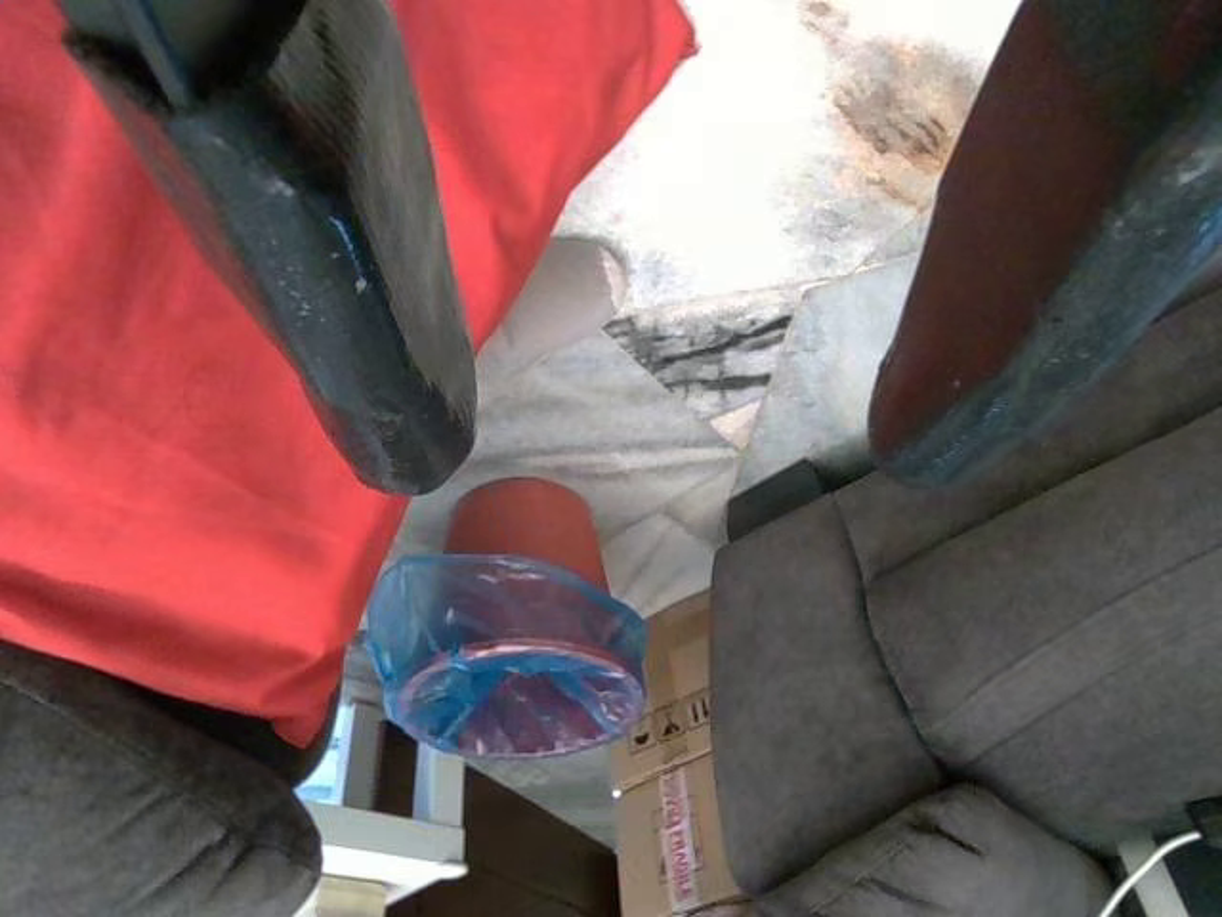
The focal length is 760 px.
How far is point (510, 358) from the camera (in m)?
0.782
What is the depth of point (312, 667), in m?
0.432
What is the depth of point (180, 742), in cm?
36.9
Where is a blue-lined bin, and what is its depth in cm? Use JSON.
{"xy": [505, 650], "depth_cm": 75.1}
